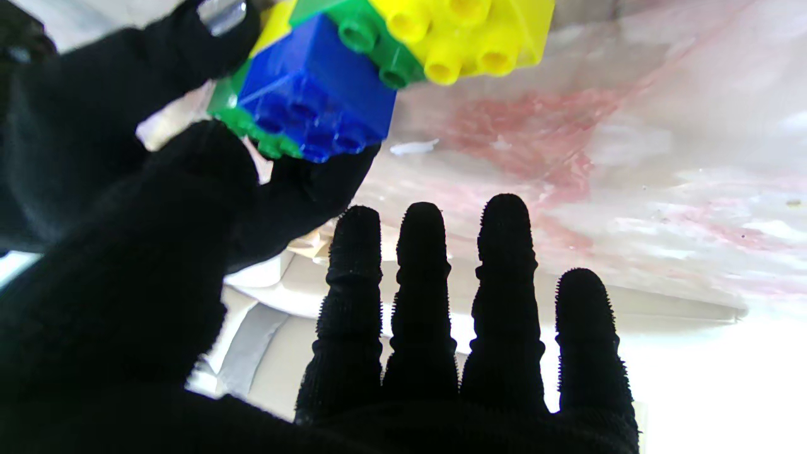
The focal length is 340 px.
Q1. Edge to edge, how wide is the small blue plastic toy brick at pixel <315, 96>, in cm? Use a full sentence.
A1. The real-world width of the small blue plastic toy brick at pixel <315, 96> is close to 3.9 centimetres.

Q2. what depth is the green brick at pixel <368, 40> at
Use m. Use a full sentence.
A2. The distance between the lens and the green brick at pixel <368, 40> is 0.088 metres.

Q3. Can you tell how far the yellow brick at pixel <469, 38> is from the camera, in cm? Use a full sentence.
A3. The yellow brick at pixel <469, 38> lies at roughly 8.1 centimetres from the camera.

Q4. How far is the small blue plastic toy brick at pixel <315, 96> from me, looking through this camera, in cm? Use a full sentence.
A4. The distance between the lens and the small blue plastic toy brick at pixel <315, 96> is 8.8 centimetres.

